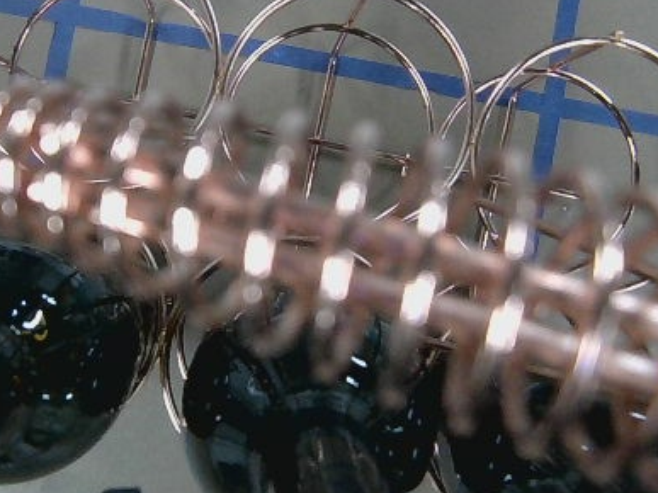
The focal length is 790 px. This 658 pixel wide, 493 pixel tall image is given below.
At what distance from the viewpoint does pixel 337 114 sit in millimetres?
371

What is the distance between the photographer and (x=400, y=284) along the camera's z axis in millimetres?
122

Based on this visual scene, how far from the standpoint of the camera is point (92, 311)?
0.203m

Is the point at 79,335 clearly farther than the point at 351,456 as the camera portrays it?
Yes

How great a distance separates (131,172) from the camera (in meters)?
0.130

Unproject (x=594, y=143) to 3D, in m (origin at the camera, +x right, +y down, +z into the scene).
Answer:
(0.126, -0.049, 0.383)

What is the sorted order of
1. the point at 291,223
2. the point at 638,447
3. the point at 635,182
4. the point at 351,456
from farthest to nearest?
the point at 635,182, the point at 638,447, the point at 351,456, the point at 291,223

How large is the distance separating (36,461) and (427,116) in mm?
241

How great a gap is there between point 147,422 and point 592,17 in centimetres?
28.7

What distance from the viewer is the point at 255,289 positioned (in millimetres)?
163

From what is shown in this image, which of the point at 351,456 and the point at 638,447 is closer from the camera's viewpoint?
the point at 351,456

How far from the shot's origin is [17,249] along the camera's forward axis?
0.647 feet

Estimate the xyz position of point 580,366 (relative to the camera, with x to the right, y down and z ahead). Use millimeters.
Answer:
(39, 18, 125)

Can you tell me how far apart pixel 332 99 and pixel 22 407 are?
226mm

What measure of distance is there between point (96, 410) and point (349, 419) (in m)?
0.070

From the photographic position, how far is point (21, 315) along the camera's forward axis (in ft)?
0.623

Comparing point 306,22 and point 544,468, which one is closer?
point 544,468

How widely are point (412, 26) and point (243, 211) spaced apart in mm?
273

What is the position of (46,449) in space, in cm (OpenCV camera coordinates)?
(-7.4, 5.3, 20.4)

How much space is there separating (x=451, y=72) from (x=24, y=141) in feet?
0.887

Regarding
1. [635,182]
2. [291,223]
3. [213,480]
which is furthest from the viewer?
[635,182]

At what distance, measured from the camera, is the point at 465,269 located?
0.398 feet

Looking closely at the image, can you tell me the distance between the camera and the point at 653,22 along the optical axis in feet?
1.262
